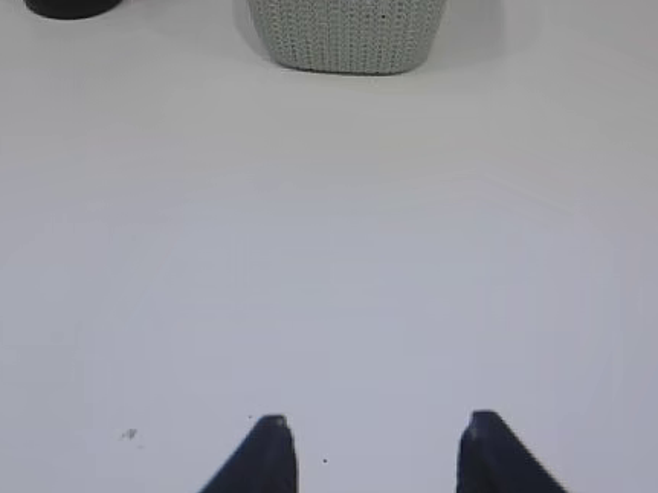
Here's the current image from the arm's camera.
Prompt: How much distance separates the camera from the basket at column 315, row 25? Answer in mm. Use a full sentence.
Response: Looking through the camera, the basket at column 315, row 25 is about 512 mm away.

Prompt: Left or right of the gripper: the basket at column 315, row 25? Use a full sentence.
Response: The basket at column 315, row 25 lies to the gripper's left.

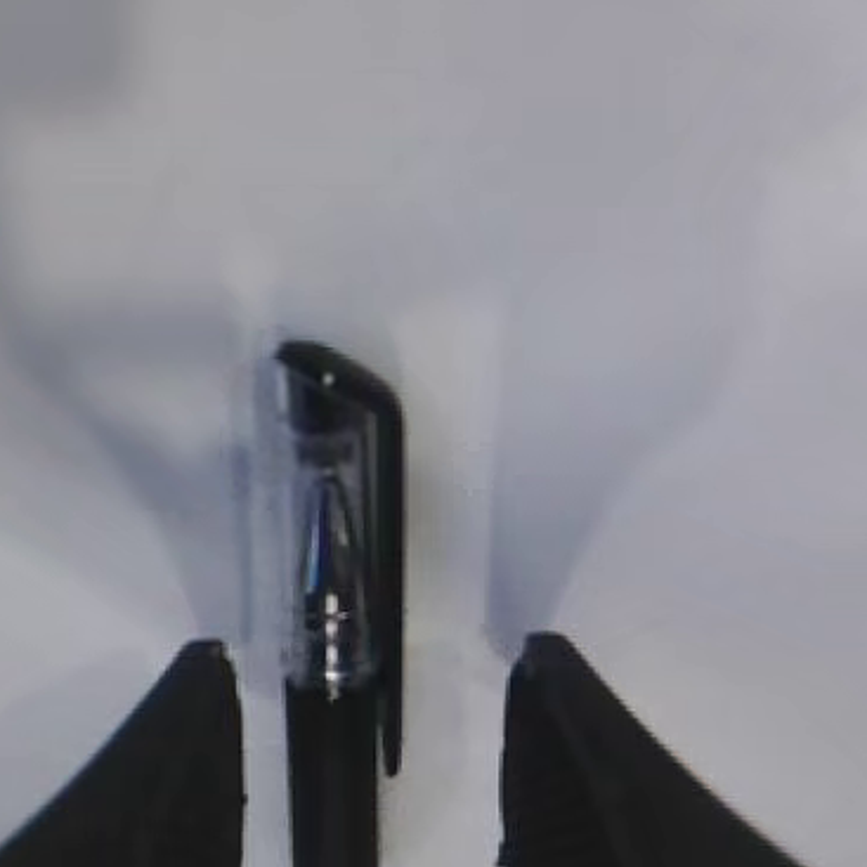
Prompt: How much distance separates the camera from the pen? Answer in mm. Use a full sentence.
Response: Looking through the camera, the pen is about 125 mm away.

